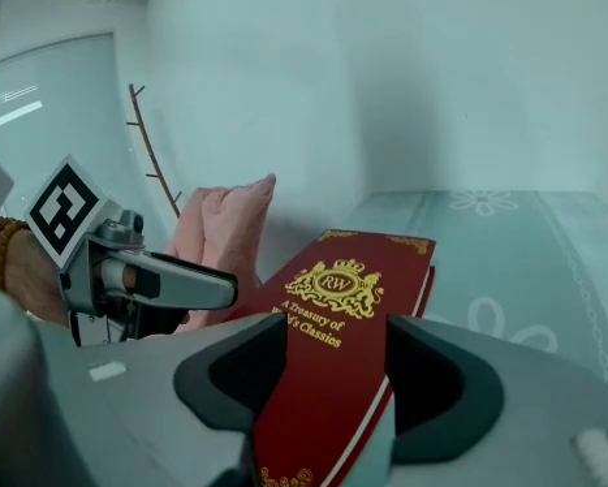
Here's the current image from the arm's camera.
Question: State how much farther from the camera the spot at <374, 143> is than the spot at <447, 72>.
Answer: 7.9 in

Question: the camera and the spot at <461, 175> less than 7 in apart? Reply YES or NO.
Answer: NO

Question: how far away is the spot at <431, 190> from the spot at <218, 156>
Answer: 39.4 in

Question: Tell me how far into the scene the spot at <218, 156> sits, measured from the camera.
Answer: 37.9 in

Question: Measure the straight-line distance from the spot at <461, 175> to the spot at <495, 85>.
Answer: 8.7 in

Question: Say the depth of the spot at <431, 190>.
Answer: 16.8 in

